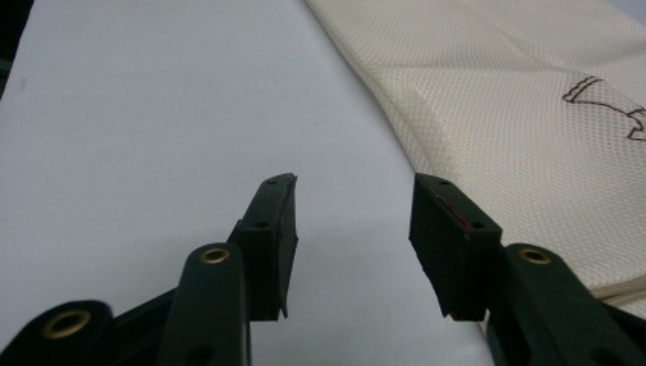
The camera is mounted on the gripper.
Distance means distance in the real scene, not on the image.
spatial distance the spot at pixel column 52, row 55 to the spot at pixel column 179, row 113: 103 mm
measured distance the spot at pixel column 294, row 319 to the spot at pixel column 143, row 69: 195 mm
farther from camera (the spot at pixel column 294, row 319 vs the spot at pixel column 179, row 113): the spot at pixel column 179, row 113
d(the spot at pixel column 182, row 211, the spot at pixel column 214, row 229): 20 mm
